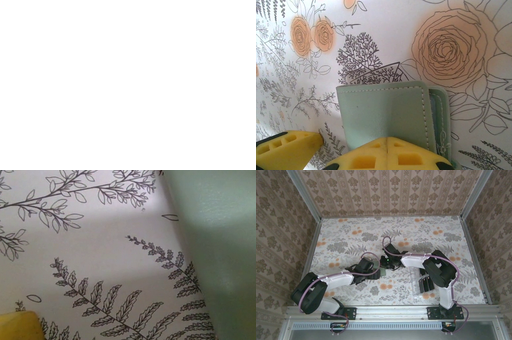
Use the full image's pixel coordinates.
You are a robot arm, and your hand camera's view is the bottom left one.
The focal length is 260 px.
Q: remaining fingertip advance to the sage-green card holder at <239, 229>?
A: In the pointing direction, the distance still to close between the jaws and the sage-green card holder at <239, 229> is 1.4 centimetres.
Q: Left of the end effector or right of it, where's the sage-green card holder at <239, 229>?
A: To reach the sage-green card holder at <239, 229>, the hand has to go right.
